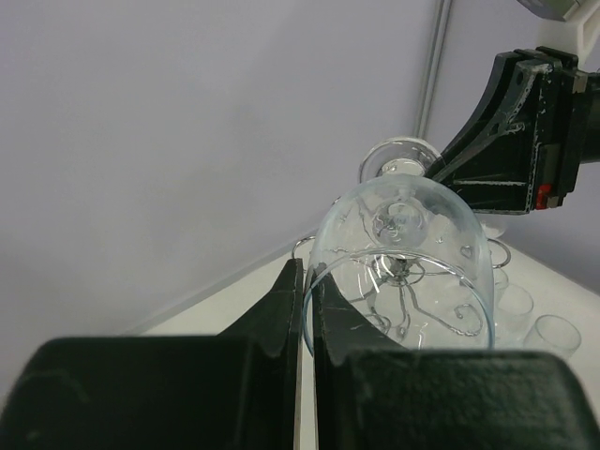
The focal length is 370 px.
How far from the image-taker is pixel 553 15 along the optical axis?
0.218 m

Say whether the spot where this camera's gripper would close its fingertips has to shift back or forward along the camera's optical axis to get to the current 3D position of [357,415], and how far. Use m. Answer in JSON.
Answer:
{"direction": "back", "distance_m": 0.114}

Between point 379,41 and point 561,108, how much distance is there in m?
0.664

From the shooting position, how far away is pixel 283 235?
0.920m

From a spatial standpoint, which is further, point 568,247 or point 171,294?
point 568,247

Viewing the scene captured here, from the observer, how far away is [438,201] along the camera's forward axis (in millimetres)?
165

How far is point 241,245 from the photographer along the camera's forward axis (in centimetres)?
84.3

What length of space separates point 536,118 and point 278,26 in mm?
532

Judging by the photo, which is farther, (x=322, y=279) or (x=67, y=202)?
(x=67, y=202)

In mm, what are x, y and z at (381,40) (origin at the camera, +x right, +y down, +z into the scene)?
(168, -406, 799)

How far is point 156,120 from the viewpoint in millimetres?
584

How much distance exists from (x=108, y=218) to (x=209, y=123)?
0.237 meters

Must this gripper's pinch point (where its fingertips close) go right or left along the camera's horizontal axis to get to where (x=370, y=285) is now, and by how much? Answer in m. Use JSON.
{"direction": "right", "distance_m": 0.027}

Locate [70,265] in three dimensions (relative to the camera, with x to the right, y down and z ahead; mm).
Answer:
(-395, 68, 613)

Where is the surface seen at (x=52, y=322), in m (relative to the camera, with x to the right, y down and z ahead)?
(-0.447, 0.171, 0.641)

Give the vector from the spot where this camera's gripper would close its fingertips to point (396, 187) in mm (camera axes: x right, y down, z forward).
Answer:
(40, -36, 13)

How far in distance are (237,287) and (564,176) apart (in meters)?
0.695

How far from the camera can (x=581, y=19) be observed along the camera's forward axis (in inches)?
8.13

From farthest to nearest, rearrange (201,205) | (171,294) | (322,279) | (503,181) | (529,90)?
1. (171,294)
2. (201,205)
3. (503,181)
4. (529,90)
5. (322,279)

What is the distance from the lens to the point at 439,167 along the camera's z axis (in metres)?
0.276

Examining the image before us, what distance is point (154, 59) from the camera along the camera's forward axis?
538 mm

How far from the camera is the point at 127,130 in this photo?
1.854 feet

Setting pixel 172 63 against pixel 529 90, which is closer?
pixel 529 90

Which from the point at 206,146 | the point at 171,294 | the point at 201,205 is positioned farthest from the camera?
the point at 171,294

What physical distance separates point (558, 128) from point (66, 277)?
0.704 metres

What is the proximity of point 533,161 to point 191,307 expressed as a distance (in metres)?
0.712

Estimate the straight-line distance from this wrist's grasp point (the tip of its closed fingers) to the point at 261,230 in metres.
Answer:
0.719
